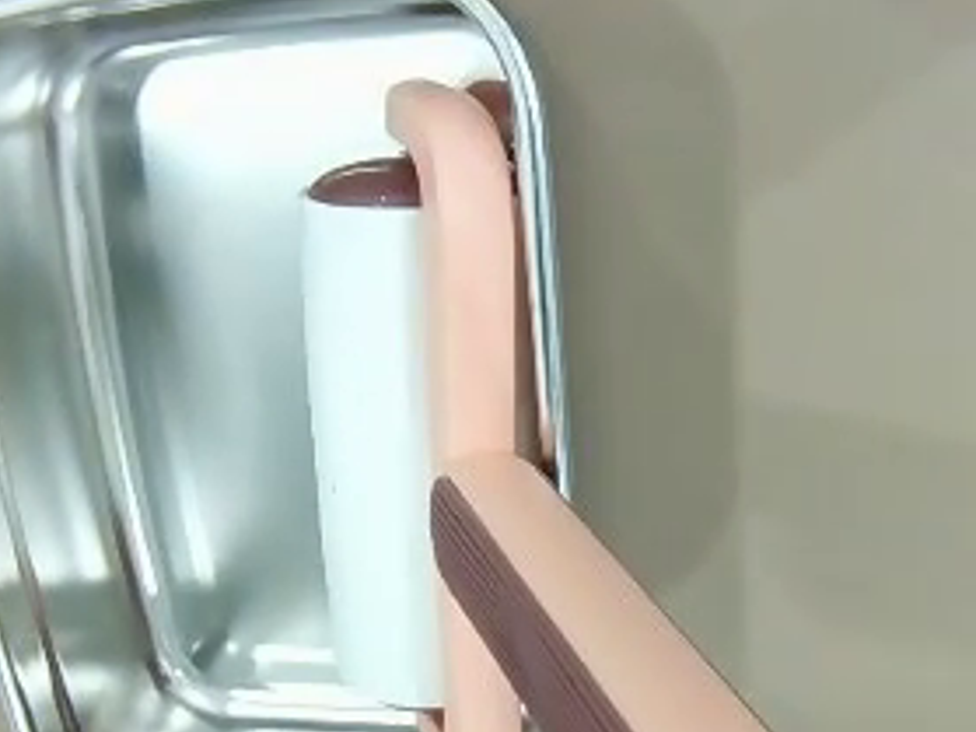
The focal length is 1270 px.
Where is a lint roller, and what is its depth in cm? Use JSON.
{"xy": [362, 211], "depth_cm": 20.8}
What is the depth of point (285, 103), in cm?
24.8
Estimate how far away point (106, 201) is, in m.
0.259
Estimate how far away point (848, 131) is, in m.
0.240
